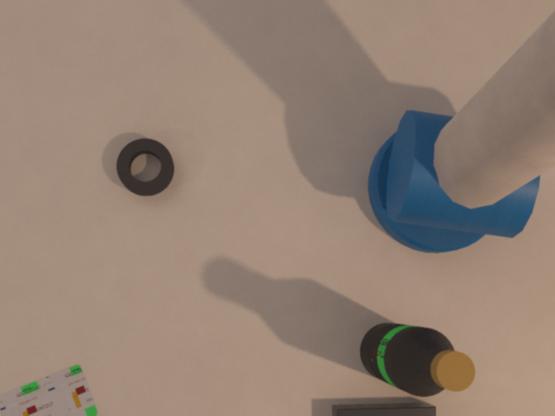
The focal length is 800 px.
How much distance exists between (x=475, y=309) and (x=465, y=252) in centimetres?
6.0

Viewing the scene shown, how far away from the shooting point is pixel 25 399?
31.23 inches

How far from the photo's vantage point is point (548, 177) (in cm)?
86.6

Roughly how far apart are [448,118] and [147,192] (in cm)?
30.7

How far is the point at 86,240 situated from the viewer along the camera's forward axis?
0.82 m

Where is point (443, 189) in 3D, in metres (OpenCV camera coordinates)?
(0.147, -0.017, 0.708)

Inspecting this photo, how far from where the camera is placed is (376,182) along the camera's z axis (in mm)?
815

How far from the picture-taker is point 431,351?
25.16 inches

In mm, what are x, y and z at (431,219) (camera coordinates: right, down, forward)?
(142, 10, 732)

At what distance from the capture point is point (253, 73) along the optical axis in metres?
0.85

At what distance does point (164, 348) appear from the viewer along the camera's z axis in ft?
2.66

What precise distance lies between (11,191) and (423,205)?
0.41 metres

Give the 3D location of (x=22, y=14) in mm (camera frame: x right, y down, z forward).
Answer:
(-266, -202, 837)

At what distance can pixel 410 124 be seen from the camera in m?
0.73

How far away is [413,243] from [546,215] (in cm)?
16.3

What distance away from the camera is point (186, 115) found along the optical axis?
33.07 inches
